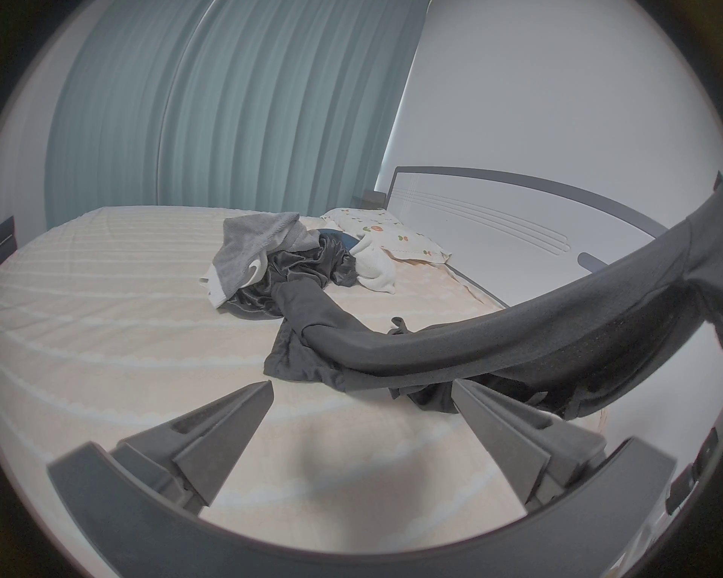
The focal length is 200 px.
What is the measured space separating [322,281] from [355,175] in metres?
1.408

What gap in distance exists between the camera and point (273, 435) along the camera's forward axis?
151 mm

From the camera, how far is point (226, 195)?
46.08 inches

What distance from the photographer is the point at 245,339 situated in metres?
0.245

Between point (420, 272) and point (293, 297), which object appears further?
point (420, 272)

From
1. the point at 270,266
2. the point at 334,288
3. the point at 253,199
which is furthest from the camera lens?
the point at 253,199

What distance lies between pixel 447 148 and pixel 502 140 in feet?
1.060

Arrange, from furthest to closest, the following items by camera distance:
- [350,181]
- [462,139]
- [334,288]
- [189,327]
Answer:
1. [350,181]
2. [462,139]
3. [334,288]
4. [189,327]

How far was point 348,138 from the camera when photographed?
1279 mm

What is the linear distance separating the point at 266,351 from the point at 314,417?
110 millimetres

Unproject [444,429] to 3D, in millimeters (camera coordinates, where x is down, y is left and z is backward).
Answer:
(171, -101, -194)

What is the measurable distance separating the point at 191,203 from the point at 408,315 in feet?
5.453

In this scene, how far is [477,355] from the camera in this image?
0.118 metres

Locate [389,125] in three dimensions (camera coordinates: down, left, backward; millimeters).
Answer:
(-1320, -229, -1283)

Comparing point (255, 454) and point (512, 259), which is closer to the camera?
point (255, 454)

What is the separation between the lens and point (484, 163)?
628 millimetres

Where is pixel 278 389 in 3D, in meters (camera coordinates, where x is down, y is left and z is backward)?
(0.115, 0.095, -0.199)

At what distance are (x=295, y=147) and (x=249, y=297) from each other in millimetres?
1396

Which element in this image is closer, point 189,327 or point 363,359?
point 363,359

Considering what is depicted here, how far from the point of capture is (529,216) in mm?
481

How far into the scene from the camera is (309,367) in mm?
229

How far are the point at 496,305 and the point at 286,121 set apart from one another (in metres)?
1.640

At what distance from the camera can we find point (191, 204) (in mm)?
1090
